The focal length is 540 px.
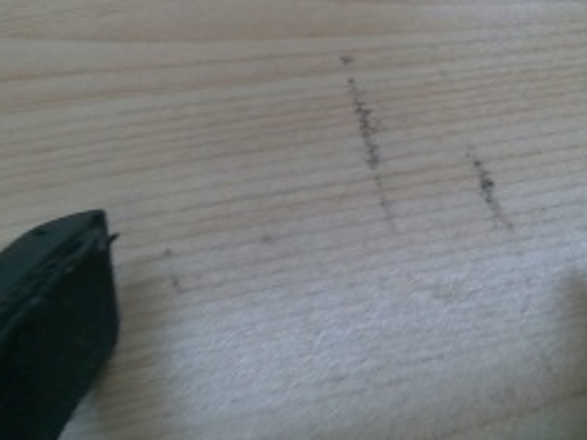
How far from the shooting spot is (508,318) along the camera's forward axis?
97 mm

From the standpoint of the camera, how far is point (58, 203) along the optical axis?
0.362 feet

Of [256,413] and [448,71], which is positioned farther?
[448,71]

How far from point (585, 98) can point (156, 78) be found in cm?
9.5

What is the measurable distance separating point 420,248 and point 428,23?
0.187 ft

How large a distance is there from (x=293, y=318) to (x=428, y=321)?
2.4 centimetres

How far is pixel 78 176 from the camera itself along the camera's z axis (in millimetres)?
112

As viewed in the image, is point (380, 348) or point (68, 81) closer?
point (380, 348)

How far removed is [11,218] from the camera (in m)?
0.109

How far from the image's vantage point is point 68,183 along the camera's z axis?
112 mm

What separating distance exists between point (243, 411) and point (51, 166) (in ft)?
0.210

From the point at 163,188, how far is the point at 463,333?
0.064 meters

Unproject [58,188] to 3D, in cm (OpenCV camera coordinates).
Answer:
(-4.8, -0.6, 11.2)

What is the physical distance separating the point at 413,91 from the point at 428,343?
5.5cm

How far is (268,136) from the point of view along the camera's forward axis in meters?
0.115

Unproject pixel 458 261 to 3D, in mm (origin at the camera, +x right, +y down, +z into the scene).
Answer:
(31, 8, 102)

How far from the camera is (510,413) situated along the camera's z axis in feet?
0.298

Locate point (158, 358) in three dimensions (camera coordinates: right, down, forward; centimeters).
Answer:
(-2.4, 2.4, 9.7)

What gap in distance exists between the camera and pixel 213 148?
0.114m

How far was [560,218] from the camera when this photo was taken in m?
0.104

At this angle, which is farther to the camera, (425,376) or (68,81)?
(68,81)
